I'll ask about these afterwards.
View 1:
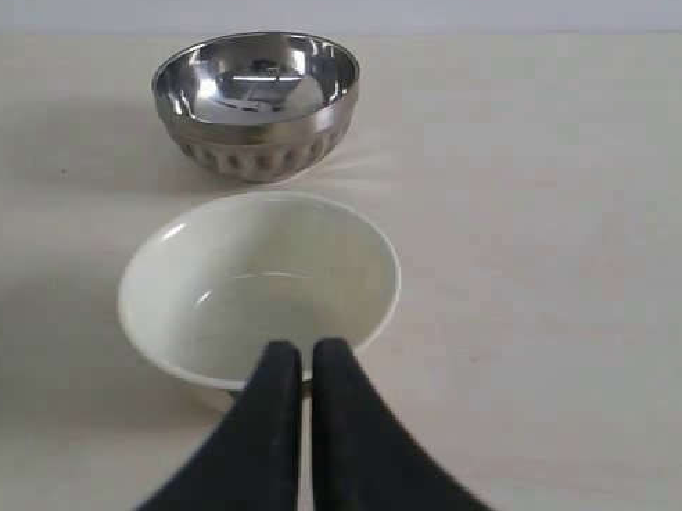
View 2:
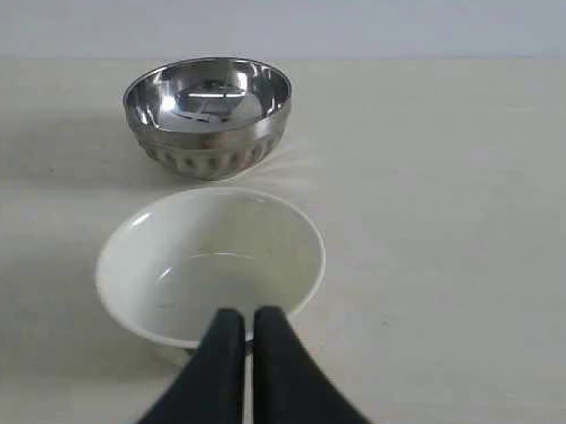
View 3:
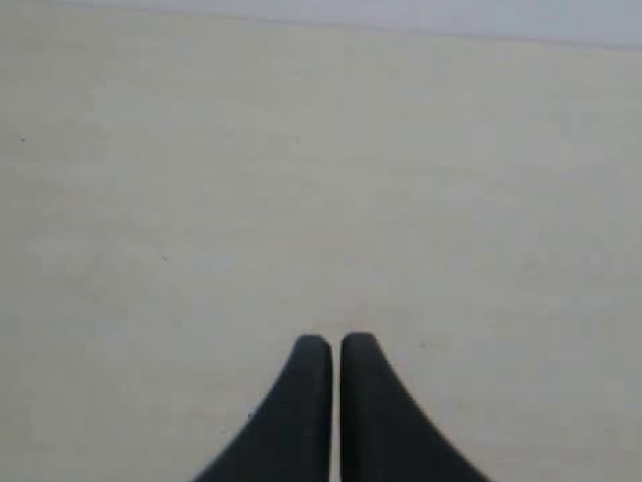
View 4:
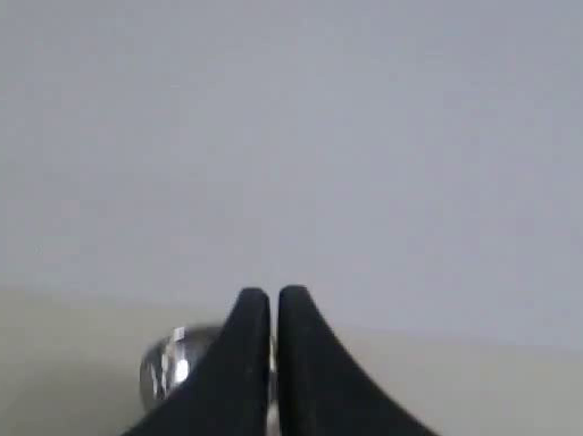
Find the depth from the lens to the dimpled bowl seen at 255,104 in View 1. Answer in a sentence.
The distance from the camera to the dimpled bowl seen at 255,104 in View 1 comes out to 485 millimetres.

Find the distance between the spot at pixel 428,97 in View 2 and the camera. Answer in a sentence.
Along the camera's viewing axis, the spot at pixel 428,97 in View 2 is 581 millimetres out.

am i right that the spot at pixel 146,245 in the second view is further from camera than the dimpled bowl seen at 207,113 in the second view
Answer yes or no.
no

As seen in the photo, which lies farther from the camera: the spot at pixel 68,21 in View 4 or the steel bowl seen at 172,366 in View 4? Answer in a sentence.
Between the spot at pixel 68,21 in View 4 and the steel bowl seen at 172,366 in View 4, the object deeper in the scene is the spot at pixel 68,21 in View 4.

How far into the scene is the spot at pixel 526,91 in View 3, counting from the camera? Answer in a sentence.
The distance from the camera to the spot at pixel 526,91 in View 3 comes out to 564 millimetres.

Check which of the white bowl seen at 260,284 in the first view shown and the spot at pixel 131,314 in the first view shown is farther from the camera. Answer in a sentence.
Comparing the spot at pixel 131,314 in the first view shown and the white bowl seen at 260,284 in the first view shown, the more distant object is the white bowl seen at 260,284 in the first view shown.

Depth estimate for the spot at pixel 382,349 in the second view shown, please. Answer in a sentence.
The spot at pixel 382,349 in the second view shown appears at a camera distance of 325 millimetres.

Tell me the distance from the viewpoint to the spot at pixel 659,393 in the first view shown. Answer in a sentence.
The distance between the lens and the spot at pixel 659,393 in the first view shown is 326 millimetres.

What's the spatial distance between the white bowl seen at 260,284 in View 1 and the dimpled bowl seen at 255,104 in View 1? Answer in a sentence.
The distance separating the white bowl seen at 260,284 in View 1 and the dimpled bowl seen at 255,104 in View 1 is roughly 166 millimetres.

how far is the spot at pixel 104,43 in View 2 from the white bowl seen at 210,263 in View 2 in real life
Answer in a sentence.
The vector from the white bowl seen at 210,263 in View 2 to the spot at pixel 104,43 in View 2 has a length of 423 millimetres.

